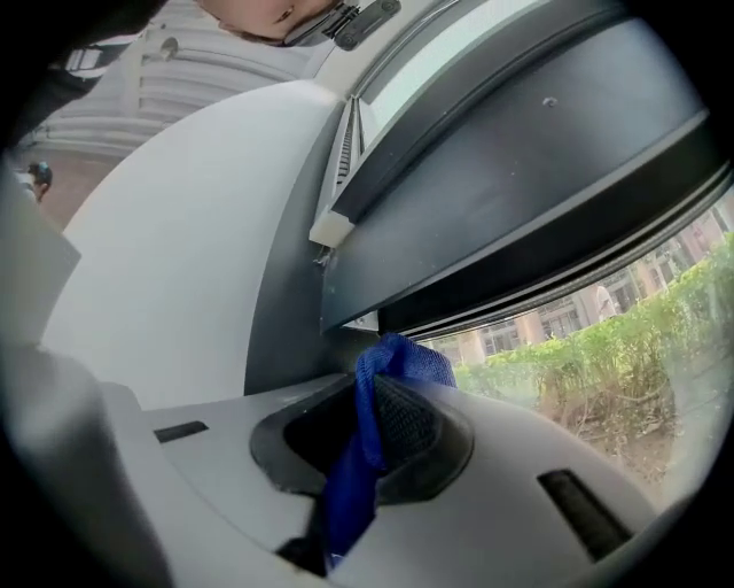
Input: Are the camera and point 258,357 separated by more than 4 cm?
Output: Yes
Input: Can you tell me whether point 344,355 or point 258,310 is closer to the camera?
Output: Point 258,310
Input: If I'm looking through this camera, how far away is the blue cloth at 399,365?
Output: About 10.5 cm
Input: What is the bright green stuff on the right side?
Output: Leafy plants, like a hedge
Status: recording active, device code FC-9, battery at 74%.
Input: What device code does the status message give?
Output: The device code is FC-9.
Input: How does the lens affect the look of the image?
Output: Strong fisheye curving with dark corners
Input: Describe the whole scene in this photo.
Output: A fisheye view looks past a pale gripper with a dark opening in its middle and a strip of blue fabric hanging from it. Beyond it are a curved white surface and a dark panel, with green plants seen through glass on the right. Part of a person's face is at the top, and another person is in the distance on the left.
